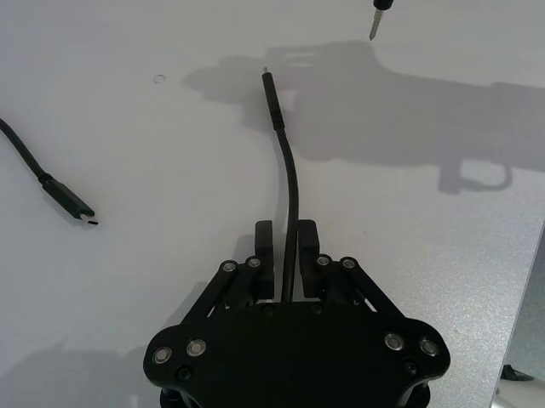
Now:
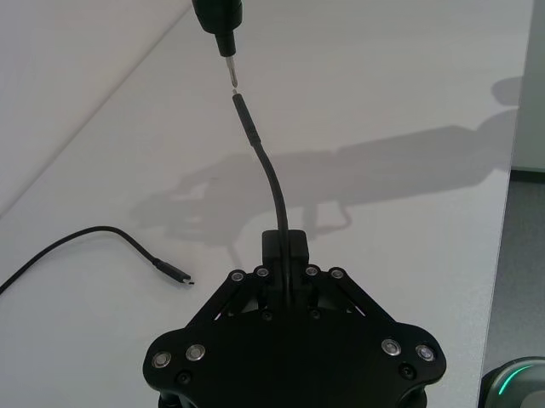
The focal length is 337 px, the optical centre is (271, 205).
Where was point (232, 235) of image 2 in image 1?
[172, 164]
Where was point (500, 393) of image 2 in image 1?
hidden
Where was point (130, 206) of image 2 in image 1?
[24, 85]
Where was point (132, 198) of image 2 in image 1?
[30, 73]
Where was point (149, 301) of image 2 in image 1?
[20, 235]
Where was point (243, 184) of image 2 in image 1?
[203, 97]
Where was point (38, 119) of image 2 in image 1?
out of view
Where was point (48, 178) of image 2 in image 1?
out of view
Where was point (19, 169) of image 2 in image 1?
out of view
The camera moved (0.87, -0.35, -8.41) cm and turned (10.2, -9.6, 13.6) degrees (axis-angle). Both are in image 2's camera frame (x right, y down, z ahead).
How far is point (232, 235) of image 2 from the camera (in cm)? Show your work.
Same point in image 1: (172, 164)
Lens distortion: small
With the camera's turn undone = (172, 164) rotated by (-10.2, 9.6, -13.6) degrees = (231, 241)
Shift in y = 241 - 235 = 6 px, too small to triangulate
Depth by eye ~ 28.3 cm
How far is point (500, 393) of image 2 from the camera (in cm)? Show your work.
Same point in image 1: hidden, so can't triangulate
Depth by eye ~ 68.6 cm
